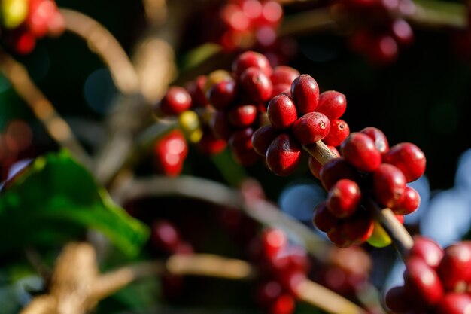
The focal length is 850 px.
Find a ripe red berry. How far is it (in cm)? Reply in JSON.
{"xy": [283, 154], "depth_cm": 30.4}
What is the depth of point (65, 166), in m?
0.402
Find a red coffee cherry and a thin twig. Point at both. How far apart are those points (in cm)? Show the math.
Red coffee cherry: pixel (422, 282), depth ≈ 26.5 cm
Thin twig: pixel (378, 211), depth ≈ 28.1 cm
Offset across the image ≈ 2.4 cm
Depth offset = 28.1 - 26.5 = 1.6 cm
Distance = sqrt(offset across the image^2 + depth offset^2) = sqrt(2.4^2 + 1.6^2) = 2.9 cm
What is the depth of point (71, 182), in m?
0.412
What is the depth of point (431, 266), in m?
0.272
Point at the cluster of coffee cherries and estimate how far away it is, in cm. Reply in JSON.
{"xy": [367, 187], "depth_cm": 29.2}
